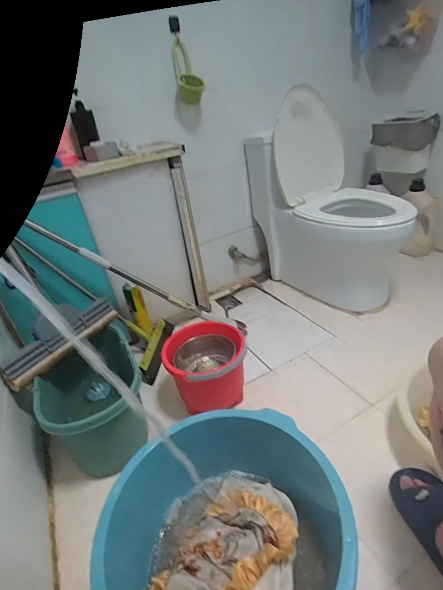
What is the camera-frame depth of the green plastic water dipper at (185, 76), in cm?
109.8
